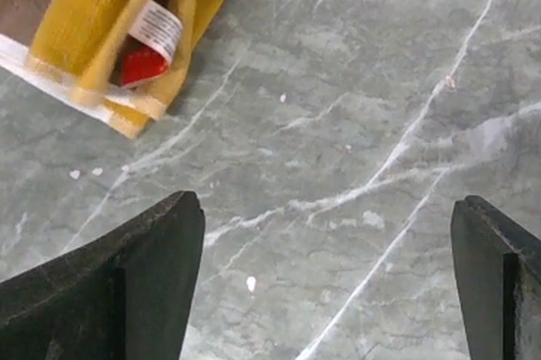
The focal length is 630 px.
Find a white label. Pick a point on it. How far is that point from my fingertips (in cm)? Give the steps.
Where the fingertips would meet: at (325, 210), depth: about 14.9 cm
White label: at (155, 31), depth: about 24.4 cm
Forward = object depth - fingertip depth = 24.4 - 14.9 = 9.5 cm
Right of the fingertips: about -6.9 cm
Down from the fingertips: about -5.7 cm
Distance = sqrt(forward^2 + right^2 + down^2) = sqrt(9.5^2 + (-6.9)^2 + (-5.7)^2) = 13.1 cm
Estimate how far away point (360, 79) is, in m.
0.26
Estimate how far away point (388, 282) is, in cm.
23.7
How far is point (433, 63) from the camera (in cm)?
25.1
